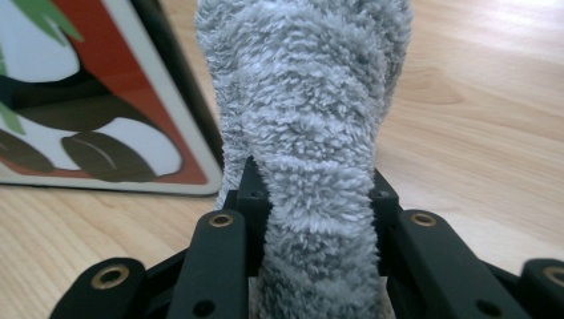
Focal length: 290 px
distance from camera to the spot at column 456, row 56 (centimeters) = 17
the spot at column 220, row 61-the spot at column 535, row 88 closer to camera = spot at column 220, row 61
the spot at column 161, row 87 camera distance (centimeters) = 12
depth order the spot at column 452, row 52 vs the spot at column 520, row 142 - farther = spot at column 452, row 52
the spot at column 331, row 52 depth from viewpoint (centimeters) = 7
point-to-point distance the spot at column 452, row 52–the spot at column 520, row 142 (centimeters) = 7
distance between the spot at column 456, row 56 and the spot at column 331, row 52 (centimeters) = 14
